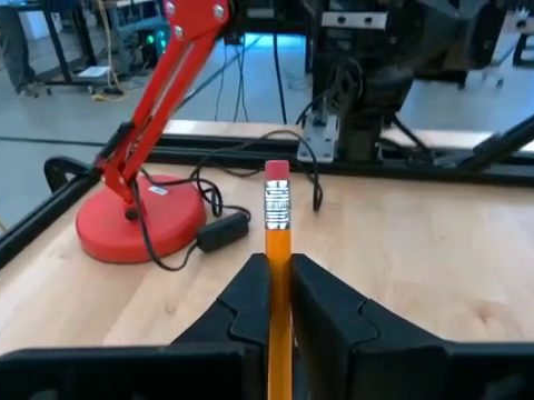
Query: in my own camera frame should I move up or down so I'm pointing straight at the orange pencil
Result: up
